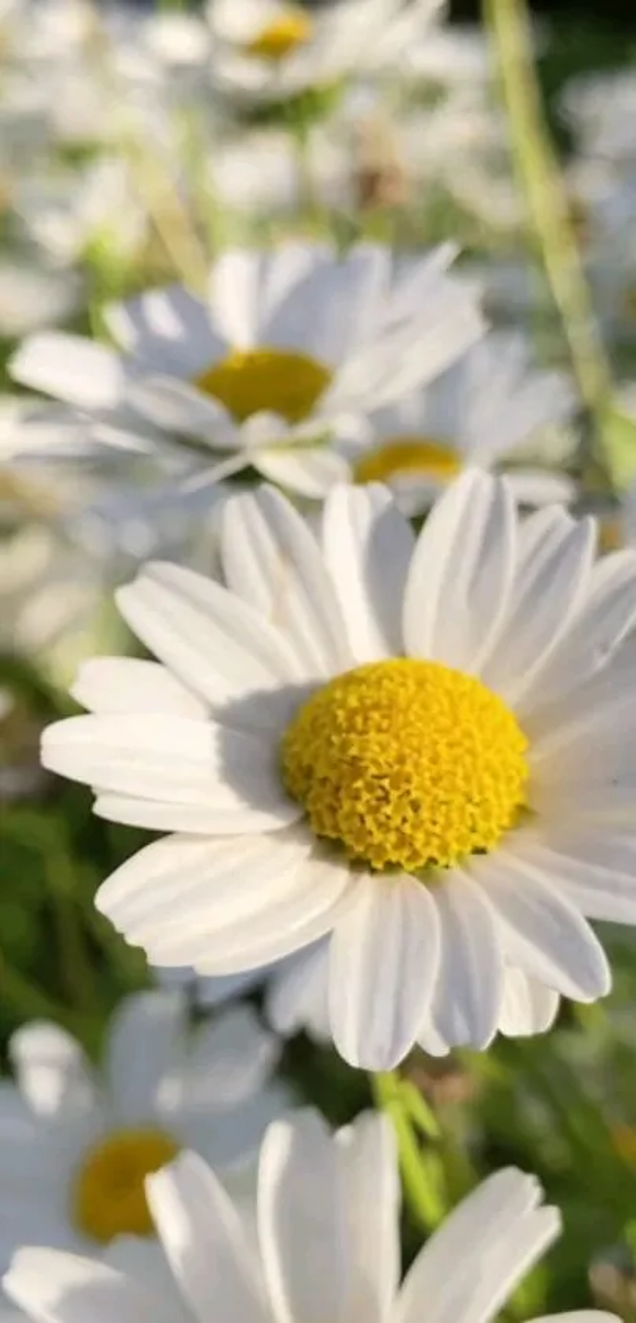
The green stem at (x=407, y=1151) has a depth from the camera of 7.5 inches.
In reality, the yellow pollen disc at (x=406, y=765) is 0.7 inches wide.
Between the white flower in background at (x=264, y=357) and the white petal at (x=226, y=899), the more distant from the lens is the white flower in background.
The yellow pollen disc at (x=406, y=765) appears at a camera distance of 7.6 inches.
The real-world length of the white flower in background at (x=264, y=357) comes to approximately 1.6 inches.
